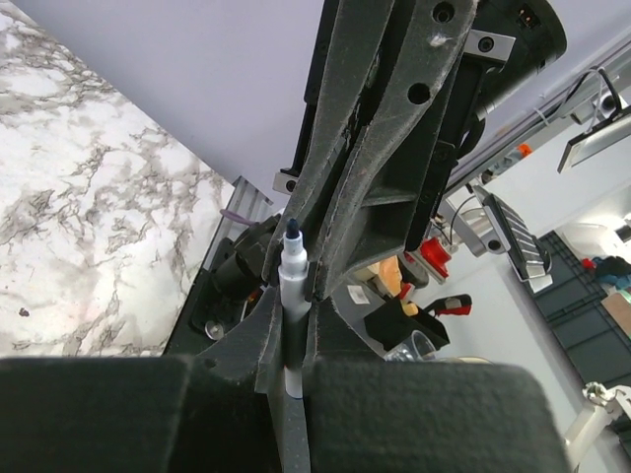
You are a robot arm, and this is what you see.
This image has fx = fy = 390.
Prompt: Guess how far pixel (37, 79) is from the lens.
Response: 55.6 centimetres.

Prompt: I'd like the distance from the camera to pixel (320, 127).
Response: 13.0 centimetres.

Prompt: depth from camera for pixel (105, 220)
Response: 49.8 centimetres.

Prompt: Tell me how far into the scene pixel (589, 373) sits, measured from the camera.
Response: 194.7 centimetres.

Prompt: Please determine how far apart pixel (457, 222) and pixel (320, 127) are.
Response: 75.3 centimetres.

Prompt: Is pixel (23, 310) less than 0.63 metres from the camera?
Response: Yes.

